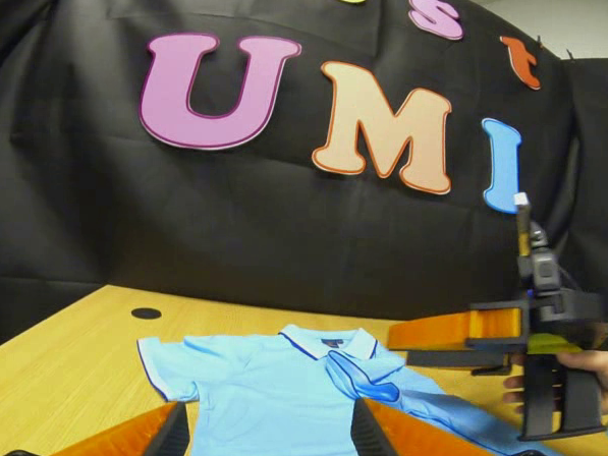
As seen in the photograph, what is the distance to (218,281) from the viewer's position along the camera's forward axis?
618mm

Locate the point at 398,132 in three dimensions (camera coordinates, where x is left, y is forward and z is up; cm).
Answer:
(-21.1, 67.9, 24.4)

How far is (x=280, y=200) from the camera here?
0.638 m

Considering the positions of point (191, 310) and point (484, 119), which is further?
point (484, 119)

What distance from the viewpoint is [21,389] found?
193 mm

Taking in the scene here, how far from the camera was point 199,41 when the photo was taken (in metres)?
0.590

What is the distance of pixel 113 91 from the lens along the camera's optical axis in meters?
0.549

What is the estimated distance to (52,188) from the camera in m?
0.523

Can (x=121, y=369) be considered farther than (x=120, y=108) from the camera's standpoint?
No

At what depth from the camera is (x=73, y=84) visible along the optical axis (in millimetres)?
523

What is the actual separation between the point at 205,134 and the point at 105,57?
0.347 metres

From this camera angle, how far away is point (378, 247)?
26.50 inches

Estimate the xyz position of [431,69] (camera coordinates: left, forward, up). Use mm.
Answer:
(-329, 699, 469)

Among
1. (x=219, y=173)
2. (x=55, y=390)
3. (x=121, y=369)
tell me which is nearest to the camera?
(x=55, y=390)

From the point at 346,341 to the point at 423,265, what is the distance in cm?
29.6

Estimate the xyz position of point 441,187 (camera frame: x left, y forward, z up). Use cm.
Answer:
(-31.3, 69.4, 11.1)

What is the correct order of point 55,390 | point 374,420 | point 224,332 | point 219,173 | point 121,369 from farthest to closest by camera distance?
point 219,173 → point 224,332 → point 121,369 → point 55,390 → point 374,420

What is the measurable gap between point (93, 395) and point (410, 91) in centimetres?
85.7

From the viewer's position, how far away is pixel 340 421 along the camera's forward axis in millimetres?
271

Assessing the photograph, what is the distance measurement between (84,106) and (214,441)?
0.718 m

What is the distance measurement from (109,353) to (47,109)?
24.14 inches

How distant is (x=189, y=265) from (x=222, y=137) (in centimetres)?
29.3

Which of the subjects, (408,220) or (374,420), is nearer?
(374,420)
